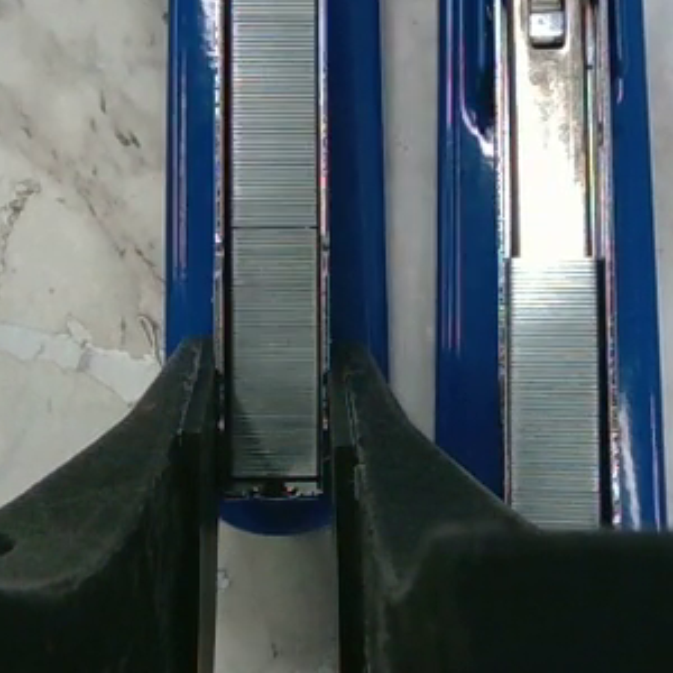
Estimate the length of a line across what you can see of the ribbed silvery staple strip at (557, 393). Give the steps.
Actual size ≈ 1.2 cm
Endpoints: (505, 393), (600, 393)
Size in the image = 600 − 505 = 95 px
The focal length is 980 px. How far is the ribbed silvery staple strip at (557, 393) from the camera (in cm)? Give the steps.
Distance = focal length × actual size ÷ size in the image = 980 × 1.2 ÷ 95 = 12.4 cm
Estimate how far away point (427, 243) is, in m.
0.165
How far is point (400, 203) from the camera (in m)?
0.166
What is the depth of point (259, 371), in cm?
13.2
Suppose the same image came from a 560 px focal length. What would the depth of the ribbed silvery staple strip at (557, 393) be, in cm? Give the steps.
Distance = focal length × actual size ÷ size in the image = 560 × 1.2 ÷ 95 = 7.1 cm
